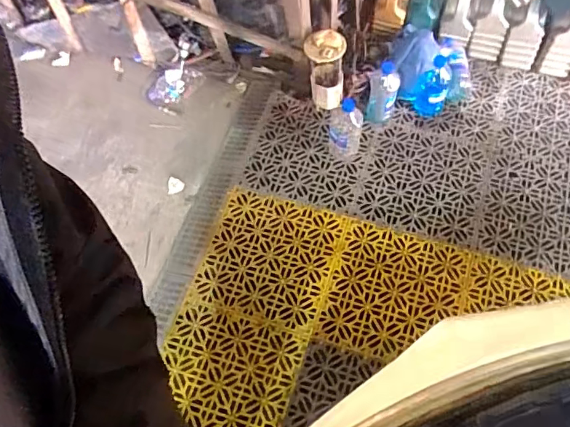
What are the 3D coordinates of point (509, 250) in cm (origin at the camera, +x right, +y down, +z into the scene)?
(71.2, 11.9, 145.9)

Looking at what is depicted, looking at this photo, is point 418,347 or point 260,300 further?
point 260,300

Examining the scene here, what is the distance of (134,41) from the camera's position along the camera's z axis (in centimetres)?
168.0

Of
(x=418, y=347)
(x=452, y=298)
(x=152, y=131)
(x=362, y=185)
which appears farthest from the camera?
(x=152, y=131)

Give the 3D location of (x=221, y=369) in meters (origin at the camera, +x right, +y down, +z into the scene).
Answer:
(-0.173, 0.434, 1.366)

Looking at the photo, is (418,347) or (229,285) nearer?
(418,347)

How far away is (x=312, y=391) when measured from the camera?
4.304 ft

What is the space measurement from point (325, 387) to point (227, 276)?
0.434 metres

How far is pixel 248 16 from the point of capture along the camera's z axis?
164.4 cm

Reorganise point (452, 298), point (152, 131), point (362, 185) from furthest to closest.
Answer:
point (152, 131) > point (362, 185) > point (452, 298)

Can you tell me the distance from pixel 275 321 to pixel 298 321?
0.066 metres

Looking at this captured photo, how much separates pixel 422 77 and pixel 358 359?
38.55 inches

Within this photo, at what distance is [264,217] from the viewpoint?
153.5cm

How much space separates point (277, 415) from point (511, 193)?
1024 millimetres

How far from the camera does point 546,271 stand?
1417mm

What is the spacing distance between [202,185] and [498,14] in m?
1.274

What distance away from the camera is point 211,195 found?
160.6cm

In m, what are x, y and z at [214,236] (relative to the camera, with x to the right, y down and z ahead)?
(-0.217, 0.071, 1.537)

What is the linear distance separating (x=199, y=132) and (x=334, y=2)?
721 millimetres

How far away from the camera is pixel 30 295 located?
0.252m

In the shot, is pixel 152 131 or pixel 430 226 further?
pixel 152 131

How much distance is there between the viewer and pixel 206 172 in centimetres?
164.3

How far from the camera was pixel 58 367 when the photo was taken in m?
0.272
